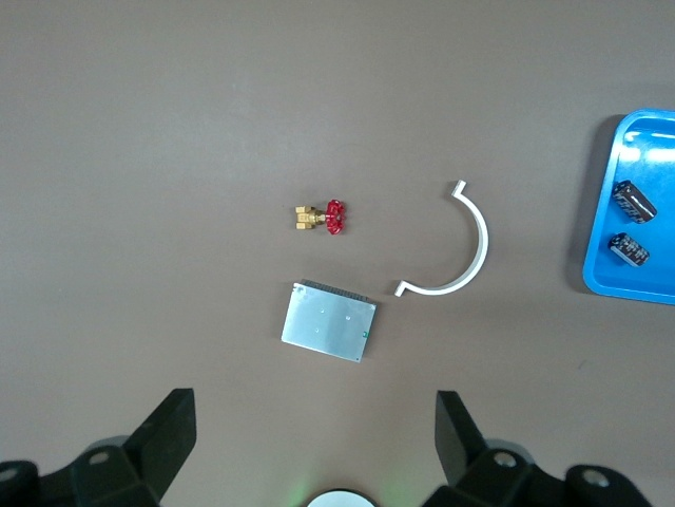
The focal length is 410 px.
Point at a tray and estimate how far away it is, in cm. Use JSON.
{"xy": [643, 147], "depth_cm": 58.4}
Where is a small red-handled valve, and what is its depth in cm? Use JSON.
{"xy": [310, 217], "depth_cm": 62.2}
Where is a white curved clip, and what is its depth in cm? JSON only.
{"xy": [427, 290], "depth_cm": 62.7}
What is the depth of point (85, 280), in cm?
69.5
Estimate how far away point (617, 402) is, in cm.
65.4
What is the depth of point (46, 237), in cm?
68.7
